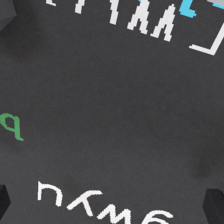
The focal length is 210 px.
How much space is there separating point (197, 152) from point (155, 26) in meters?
0.062

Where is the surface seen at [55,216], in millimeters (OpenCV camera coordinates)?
(-42, 77, 159)

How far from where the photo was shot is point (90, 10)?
76 mm

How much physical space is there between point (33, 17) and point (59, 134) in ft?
0.185

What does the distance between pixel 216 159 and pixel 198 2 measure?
0.071 m

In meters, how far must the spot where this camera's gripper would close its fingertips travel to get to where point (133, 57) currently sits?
0.064

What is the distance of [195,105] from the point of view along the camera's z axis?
8.8cm

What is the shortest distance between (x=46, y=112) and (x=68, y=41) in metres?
0.039

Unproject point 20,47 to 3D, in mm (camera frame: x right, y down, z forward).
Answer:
(-38, -27, 90)

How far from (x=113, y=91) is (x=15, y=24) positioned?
4.6 centimetres

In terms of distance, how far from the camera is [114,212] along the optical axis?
14.2 centimetres

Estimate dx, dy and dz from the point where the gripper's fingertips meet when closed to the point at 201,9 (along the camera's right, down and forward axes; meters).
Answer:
(0.033, -0.073, -0.032)

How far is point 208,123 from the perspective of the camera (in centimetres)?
9.1

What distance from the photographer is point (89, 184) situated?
13.1 cm

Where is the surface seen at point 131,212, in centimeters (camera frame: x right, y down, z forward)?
(1.3, 6.6, 13.8)

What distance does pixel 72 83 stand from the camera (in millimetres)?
94

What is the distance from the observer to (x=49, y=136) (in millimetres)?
115

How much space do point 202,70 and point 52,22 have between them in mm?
59

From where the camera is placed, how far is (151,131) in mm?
99

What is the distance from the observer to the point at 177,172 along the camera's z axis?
0.363 ft
